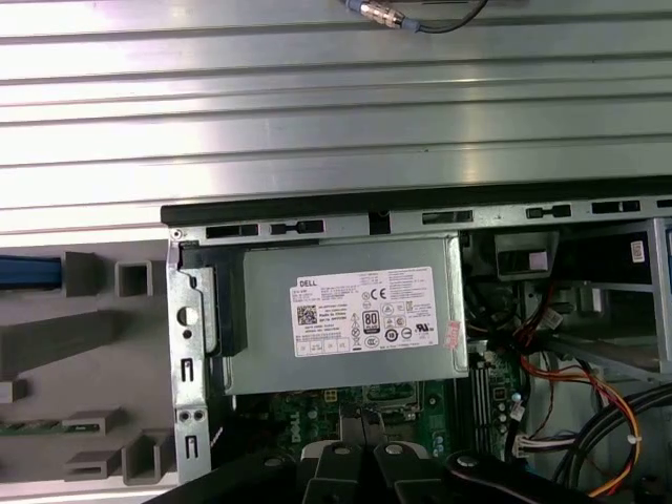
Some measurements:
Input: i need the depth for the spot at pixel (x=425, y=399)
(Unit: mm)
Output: approx. 359 millimetres
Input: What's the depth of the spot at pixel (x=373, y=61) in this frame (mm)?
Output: approx. 386 millimetres
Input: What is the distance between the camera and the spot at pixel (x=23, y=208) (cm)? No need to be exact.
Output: approx. 37 centimetres
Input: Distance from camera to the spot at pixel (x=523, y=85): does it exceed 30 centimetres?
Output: yes
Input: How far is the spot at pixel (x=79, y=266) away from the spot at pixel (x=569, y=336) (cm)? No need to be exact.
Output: approx. 41 centimetres
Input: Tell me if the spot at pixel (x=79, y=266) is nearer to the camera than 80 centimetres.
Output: yes
